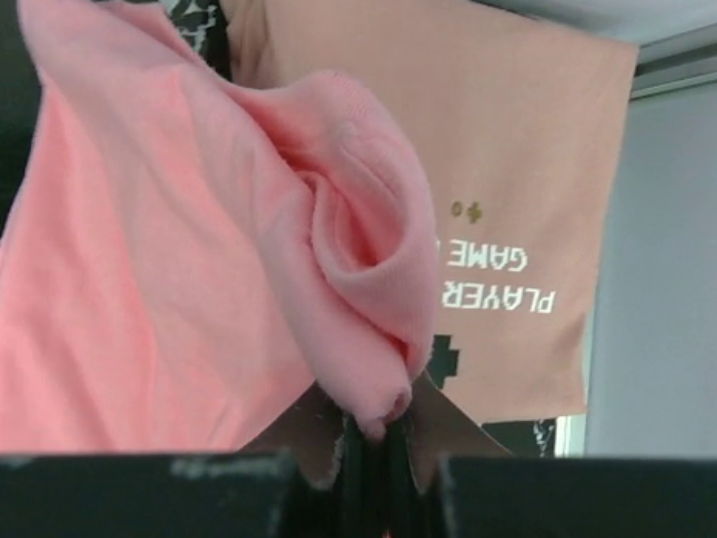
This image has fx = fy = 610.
How far are the salmon t-shirt at (x=500, y=122) and the spot at pixel (x=310, y=281) from each other, in centimetres? A rough figure will do. Answer in JSON. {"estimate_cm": 23}
which one closer to camera, the spot at pixel (x=356, y=137) or the salmon t-shirt at (x=500, y=122)? Answer in JSON. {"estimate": "spot at pixel (x=356, y=137)"}
How far into the scene is the spot at pixel (x=460, y=227), counting from the camera, in centimetres? A rough figure will do. Answer in JSON. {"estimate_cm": 30}
what depth is the spot at pixel (x=412, y=70) at
In centimetres, please. A rough figure will do. Answer in JSON. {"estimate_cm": 28}
Camera distance of the spot at pixel (x=648, y=50), in centimetres? A rough figure will do. Answer in JSON. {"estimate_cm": 39}
Of the two, the spot at pixel (x=310, y=281) and the spot at pixel (x=471, y=381), which one is farther back? Answer in JSON. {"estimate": "spot at pixel (x=471, y=381)"}
